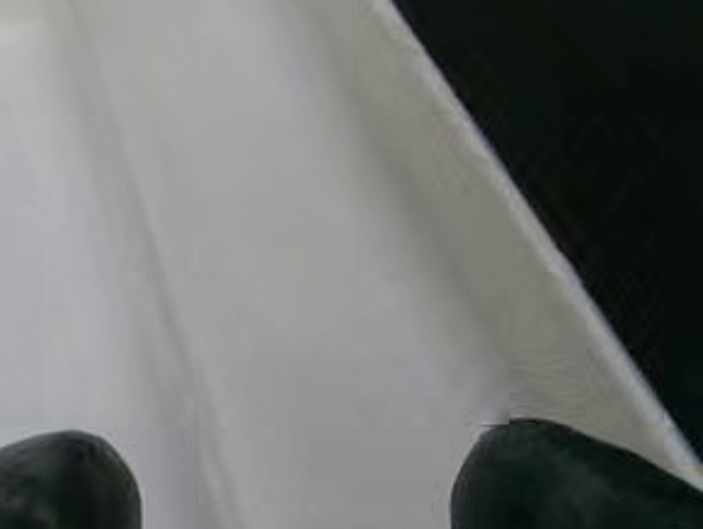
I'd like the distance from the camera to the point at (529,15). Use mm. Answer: about 200 millimeters
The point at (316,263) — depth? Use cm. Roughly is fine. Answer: about 17 centimeters
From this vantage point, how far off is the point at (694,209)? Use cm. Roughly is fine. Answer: about 16 centimeters
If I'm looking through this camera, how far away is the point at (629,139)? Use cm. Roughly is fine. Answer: about 18 centimeters
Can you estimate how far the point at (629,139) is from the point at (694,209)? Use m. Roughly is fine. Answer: about 0.02 meters
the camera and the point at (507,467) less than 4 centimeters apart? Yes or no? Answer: no
